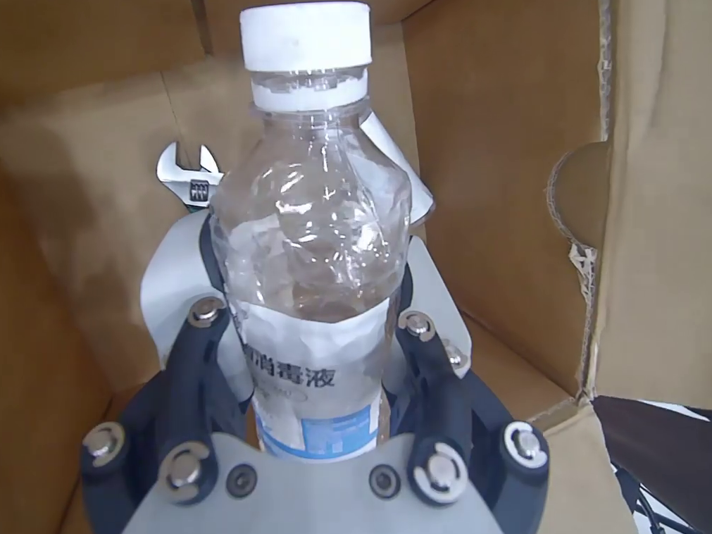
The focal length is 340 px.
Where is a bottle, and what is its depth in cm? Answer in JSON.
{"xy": [311, 220], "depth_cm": 9.0}
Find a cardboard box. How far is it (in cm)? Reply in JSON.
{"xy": [571, 70], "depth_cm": 13.9}
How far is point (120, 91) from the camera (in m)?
0.219
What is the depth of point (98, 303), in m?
0.248
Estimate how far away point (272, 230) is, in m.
0.091
